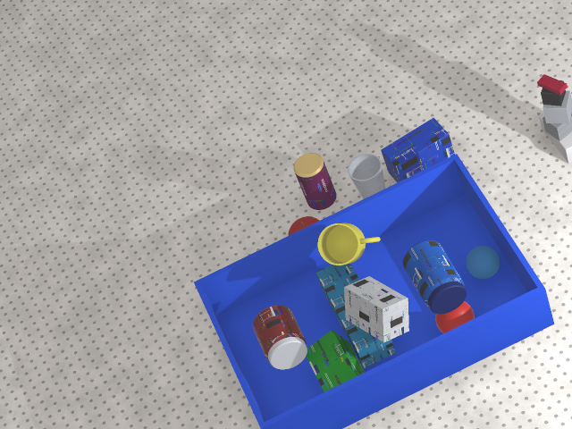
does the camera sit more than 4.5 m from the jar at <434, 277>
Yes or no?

no

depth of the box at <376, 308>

3.17 m

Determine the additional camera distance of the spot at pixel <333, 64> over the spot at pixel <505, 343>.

0.61 m

